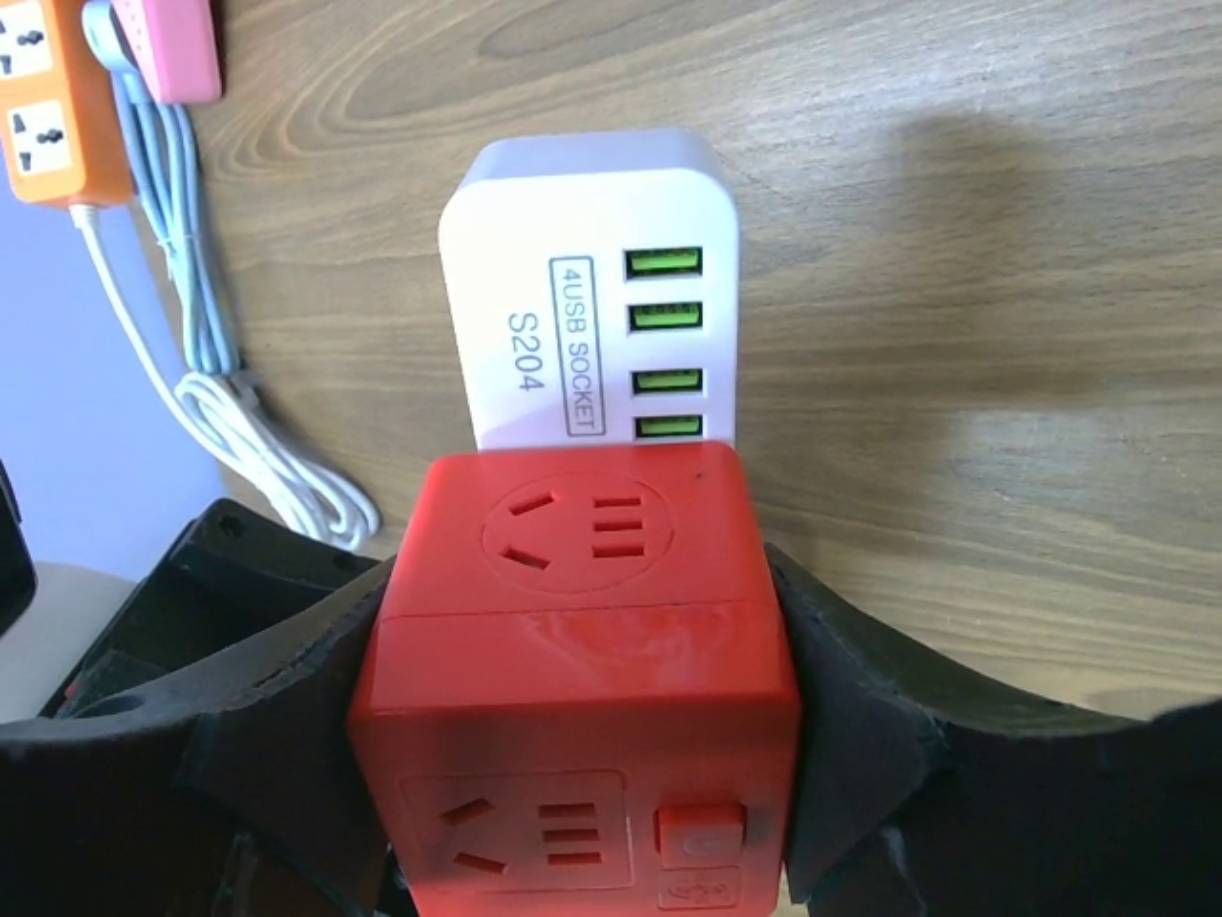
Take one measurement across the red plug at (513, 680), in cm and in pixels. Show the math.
True size ≈ 5.6 cm
Edges: (359, 680), (793, 680)
Size in the image = 793 - 359 = 434 px
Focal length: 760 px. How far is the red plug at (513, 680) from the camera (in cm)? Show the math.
Depth = focal length · true size / size in the image = 760 · 5.6 / 434 = 9.8 cm
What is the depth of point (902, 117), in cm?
18.9
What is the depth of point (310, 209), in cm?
38.2
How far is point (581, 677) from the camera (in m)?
0.10
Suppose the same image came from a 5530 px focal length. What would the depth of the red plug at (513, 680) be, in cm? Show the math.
Depth = focal length · true size / size in the image = 5530 · 5.6 / 434 = 71.4 cm
